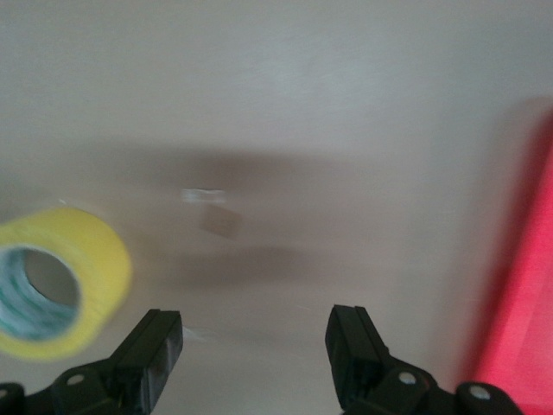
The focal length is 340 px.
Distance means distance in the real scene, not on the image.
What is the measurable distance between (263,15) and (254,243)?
0.175m

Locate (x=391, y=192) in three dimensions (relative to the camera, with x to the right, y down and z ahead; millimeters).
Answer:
(93, -14, 274)

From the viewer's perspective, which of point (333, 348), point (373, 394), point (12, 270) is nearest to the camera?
point (373, 394)

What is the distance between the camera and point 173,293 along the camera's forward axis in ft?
0.965

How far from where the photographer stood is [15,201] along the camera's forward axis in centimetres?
27.2

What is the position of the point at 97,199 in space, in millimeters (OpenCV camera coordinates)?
(-149, -8, 272)

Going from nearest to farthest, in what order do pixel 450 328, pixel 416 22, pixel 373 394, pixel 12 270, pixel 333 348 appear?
pixel 373 394 → pixel 333 348 → pixel 416 22 → pixel 12 270 → pixel 450 328

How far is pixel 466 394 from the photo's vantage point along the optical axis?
0.102 metres

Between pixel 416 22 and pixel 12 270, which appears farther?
pixel 12 270

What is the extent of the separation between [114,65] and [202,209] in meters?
0.127

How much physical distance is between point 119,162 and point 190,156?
57 mm

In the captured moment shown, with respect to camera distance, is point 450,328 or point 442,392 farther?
point 450,328

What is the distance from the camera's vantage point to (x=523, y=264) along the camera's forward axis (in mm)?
284

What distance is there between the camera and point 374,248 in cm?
28.5

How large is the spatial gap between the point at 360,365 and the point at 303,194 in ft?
0.528

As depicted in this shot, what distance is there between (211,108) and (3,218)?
197 mm

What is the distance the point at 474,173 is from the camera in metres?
0.269

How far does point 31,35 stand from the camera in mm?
242

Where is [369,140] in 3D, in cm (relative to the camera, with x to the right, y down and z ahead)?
(7.1, -5.4, 26.3)

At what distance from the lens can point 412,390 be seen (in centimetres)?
10.0

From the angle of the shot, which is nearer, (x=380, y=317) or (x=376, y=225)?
(x=376, y=225)

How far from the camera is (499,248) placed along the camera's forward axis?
28.4 centimetres

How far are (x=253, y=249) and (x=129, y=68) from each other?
0.558ft
